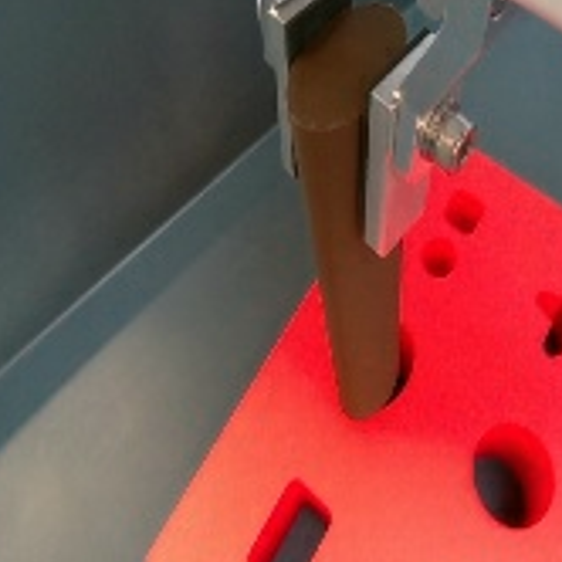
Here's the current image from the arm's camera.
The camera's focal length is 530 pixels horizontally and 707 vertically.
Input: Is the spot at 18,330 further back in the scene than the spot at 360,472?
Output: yes
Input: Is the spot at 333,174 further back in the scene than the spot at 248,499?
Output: no
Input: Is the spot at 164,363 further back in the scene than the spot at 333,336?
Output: yes
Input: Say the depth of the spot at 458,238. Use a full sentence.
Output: The spot at 458,238 sits 26.8 cm from the camera.
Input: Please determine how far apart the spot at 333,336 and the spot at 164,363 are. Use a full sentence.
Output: The straight-line distance between the spot at 333,336 and the spot at 164,363 is 16.4 cm.
